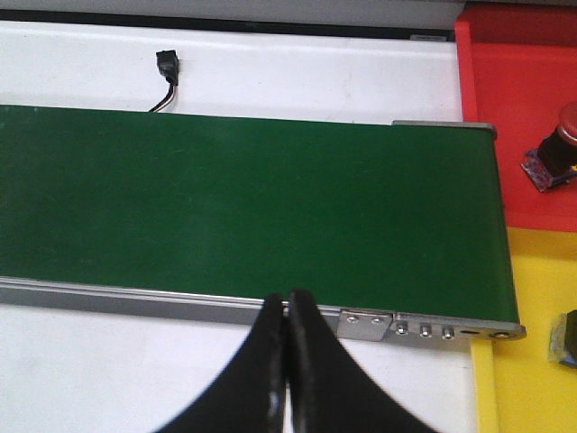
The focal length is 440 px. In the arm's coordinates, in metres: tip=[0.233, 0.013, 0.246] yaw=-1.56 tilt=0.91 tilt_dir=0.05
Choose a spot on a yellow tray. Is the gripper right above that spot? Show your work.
Yellow tray: pixel (526, 391)
Spot straight below the gripper: (315, 410)
Error right in the picture ≈ 0.146 m
Error up in the picture ≈ 0.016 m
Picture right, in the arm's axes = (cos(yaw), sin(yaw)) = (cos(-1.56), sin(-1.56)) = (0.011, -1.000)
Picture up, in the arm's axes = (-sin(yaw), cos(yaw)) = (1.000, 0.011)
Move = error right × picture right + error up × picture up = 0.146 × (0.011, -1.000) + 0.016 × (1.000, 0.011) = (0.018, -0.146) m
Target = tip + move = (0.233, 0.013) + (0.018, -0.146) = (0.251, -0.133) m
Distance to move = √(0.018² + (-0.146)²) = 0.147 m
Lined up (within 0.02 m)? 0.147 ≥ 0.02, so no
